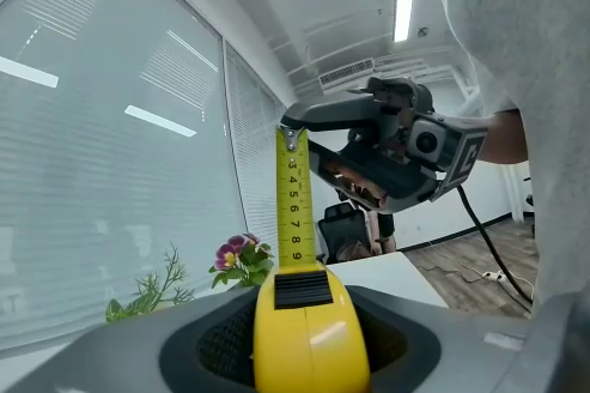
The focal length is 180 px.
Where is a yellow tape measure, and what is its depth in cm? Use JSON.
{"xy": [293, 174], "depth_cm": 12.1}
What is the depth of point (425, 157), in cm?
13.4
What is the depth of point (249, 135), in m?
1.09
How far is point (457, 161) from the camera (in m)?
0.12
